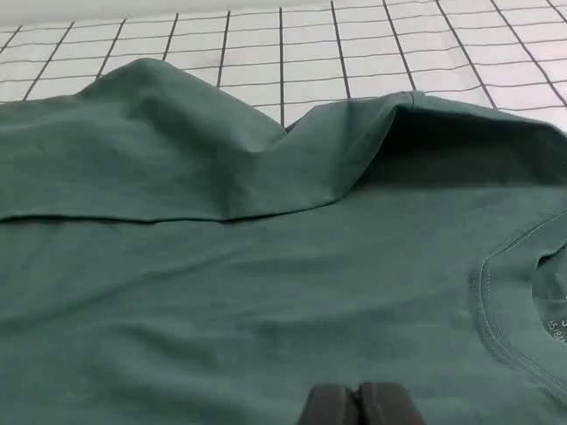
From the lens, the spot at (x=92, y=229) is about 44 cm away.
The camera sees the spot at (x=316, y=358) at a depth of 34 cm.
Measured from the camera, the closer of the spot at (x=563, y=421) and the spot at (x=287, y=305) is the spot at (x=563, y=421).
